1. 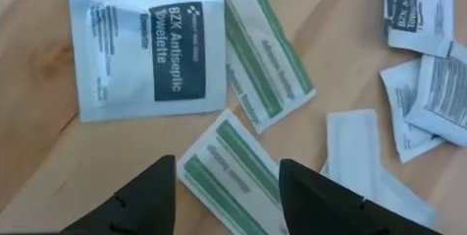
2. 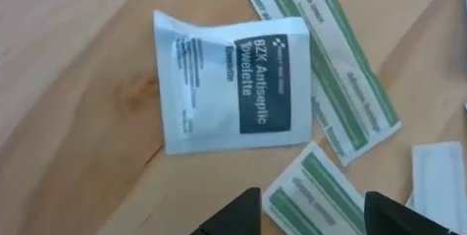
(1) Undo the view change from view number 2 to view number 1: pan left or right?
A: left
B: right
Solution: A: left
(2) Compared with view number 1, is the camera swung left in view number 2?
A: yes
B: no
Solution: A: yes
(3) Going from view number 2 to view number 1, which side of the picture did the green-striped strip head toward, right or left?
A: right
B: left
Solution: B: left
